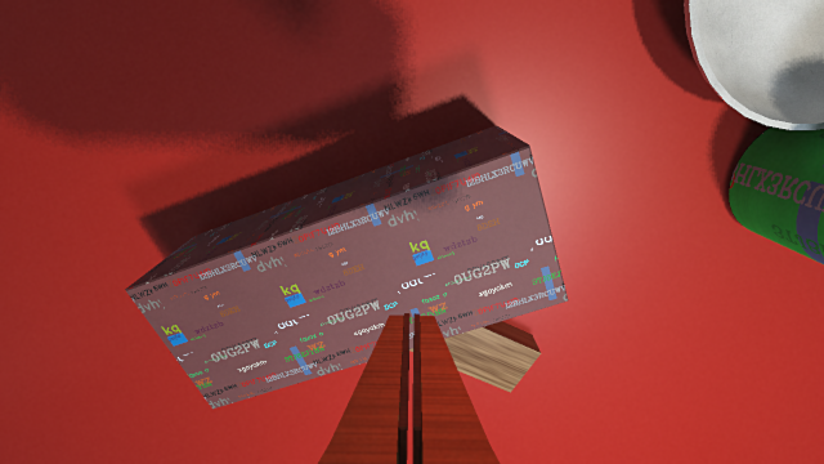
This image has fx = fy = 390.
**side-to-side offset of the block at 495,353 from fingertips
[meters] Round it. Leave out the unit. Count right as positive.**
0.05

**In image terms, is the box at 357,268 left of the end effector?**
yes

**Measure how far the block at 495,353 sits above or below the gripper's centerline in the wrist view. [meters] Round it. Leave out the unit. Positive means down.**
0.11

**what's the side-to-side gap from the fingers to the surface at 164,204
[meters] Round it. Leave out the unit. Positive means right.**
-0.15

**Is the surface at 540,264 further left than the gripper is?**
no

**Along the gripper's pointing direction, how far is the fingertip plane from the box at 357,268 in meters? Round it. Leave out the unit.**
0.08

**whats the distance to the surface at 232,13 from the gripper fingers
[meters] Round it. Leave out the unit.**
0.19

**Distance from the jaw tips to the surface at 164,204 along the approach axis in meters? Round it. Leave out the unit.**
0.14

